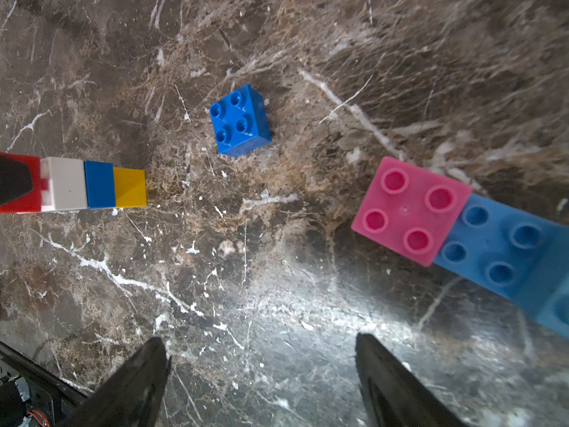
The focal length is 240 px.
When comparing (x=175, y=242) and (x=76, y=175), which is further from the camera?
(x=175, y=242)

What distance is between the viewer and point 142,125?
21.1 centimetres

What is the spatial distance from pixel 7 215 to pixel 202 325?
42.0 centimetres

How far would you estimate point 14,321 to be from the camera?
361 millimetres

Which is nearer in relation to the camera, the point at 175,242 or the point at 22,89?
the point at 175,242

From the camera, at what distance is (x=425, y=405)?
2.55 inches

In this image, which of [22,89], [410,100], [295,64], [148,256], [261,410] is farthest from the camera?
[22,89]

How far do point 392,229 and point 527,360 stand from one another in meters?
0.090

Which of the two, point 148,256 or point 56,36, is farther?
point 56,36

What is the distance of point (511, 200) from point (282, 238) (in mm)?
115

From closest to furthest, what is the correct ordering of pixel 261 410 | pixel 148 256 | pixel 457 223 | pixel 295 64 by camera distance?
pixel 457 223 < pixel 295 64 < pixel 261 410 < pixel 148 256

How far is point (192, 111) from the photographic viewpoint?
7.37 inches

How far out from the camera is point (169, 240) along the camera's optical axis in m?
0.206

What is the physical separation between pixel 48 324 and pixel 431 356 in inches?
18.10

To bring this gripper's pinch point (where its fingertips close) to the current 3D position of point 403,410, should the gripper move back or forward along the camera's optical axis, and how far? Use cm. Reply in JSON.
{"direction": "back", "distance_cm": 2.6}

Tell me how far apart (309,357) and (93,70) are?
32.9 cm

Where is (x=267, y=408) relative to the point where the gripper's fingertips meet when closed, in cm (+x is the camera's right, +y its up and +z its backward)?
(-0.4, -8.4, -8.2)

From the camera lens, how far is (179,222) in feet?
0.655

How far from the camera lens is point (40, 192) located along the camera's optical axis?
13.3 centimetres

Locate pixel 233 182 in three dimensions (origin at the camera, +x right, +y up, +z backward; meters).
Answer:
(-0.039, 0.022, -0.176)

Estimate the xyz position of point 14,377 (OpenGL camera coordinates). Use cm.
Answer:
(-42.3, -24.0, -33.4)

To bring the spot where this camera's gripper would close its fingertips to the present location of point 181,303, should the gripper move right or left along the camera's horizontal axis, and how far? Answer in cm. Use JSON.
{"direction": "left", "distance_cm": 8.2}

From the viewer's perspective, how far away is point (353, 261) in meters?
0.147

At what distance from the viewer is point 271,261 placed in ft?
0.551

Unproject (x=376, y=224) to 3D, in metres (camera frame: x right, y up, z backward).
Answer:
(0.037, -0.004, -0.103)

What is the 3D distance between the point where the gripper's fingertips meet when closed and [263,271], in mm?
77

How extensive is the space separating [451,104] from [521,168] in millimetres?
40
